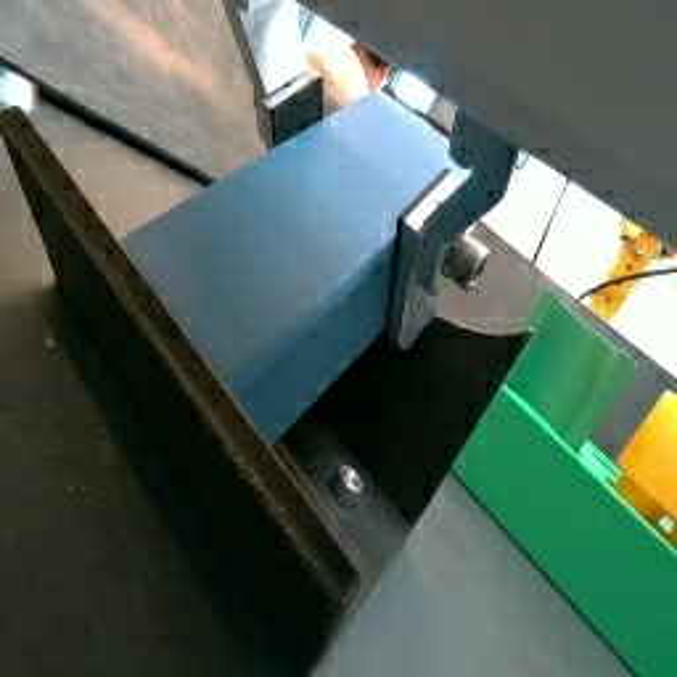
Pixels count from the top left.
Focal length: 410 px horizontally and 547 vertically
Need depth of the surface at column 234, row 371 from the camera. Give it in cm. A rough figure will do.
Around 9 centimetres.
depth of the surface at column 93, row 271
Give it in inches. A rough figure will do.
Around 4 inches.
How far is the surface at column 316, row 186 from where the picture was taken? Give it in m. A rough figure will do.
Around 0.12 metres.
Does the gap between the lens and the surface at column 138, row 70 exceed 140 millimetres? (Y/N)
Y.
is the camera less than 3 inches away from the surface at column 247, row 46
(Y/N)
N.
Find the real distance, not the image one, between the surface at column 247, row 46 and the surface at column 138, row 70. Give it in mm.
Around 250 millimetres.
